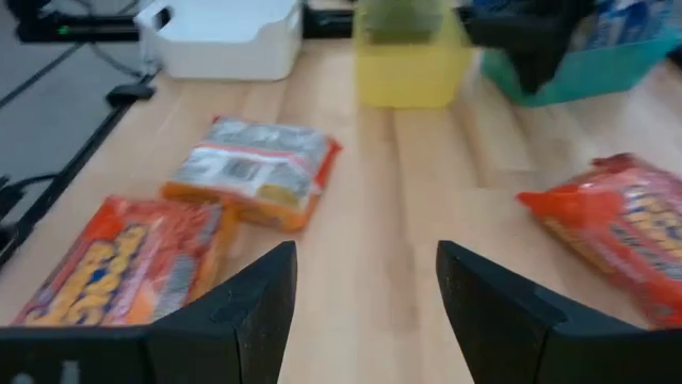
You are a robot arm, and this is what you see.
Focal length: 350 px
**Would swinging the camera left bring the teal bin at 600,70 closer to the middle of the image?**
No.

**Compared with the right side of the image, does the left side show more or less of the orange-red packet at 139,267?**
More.

